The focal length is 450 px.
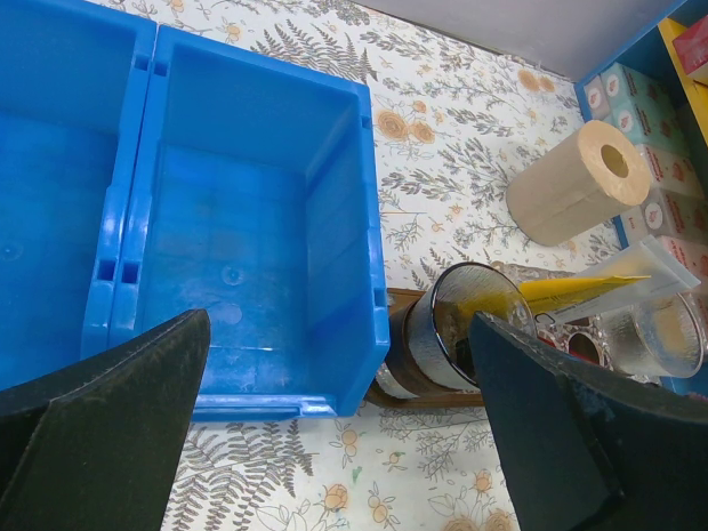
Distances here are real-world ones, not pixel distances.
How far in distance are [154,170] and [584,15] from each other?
0.672 metres

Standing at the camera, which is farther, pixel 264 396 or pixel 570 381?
pixel 264 396

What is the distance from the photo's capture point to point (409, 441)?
374mm

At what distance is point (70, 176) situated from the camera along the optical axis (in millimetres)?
328

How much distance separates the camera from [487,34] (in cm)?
66.0

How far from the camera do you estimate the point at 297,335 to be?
1.189 ft

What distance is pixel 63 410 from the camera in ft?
0.237

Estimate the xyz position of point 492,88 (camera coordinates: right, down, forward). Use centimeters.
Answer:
(19.0, -24.2, 61.7)

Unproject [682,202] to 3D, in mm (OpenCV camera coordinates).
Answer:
(425, -81, 583)

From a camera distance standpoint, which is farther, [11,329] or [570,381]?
[11,329]

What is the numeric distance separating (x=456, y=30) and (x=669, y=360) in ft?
1.668

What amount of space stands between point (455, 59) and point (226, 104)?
1.272 ft

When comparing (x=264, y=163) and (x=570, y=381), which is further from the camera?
(x=264, y=163)

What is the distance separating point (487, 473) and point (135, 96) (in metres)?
0.398

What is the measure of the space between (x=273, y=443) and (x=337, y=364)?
0.082 meters

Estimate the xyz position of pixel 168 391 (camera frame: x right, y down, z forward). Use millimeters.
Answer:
(-49, 33, 115)

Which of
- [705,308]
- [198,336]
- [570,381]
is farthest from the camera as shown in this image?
[705,308]

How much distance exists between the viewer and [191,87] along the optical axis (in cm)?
31.6

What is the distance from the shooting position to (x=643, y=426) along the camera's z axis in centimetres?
6.6

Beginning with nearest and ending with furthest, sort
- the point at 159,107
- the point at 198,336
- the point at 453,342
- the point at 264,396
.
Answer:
the point at 198,336 < the point at 159,107 < the point at 264,396 < the point at 453,342

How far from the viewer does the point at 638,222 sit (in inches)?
23.04

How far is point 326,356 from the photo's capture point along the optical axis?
1.075 ft

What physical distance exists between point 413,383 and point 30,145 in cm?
32.7
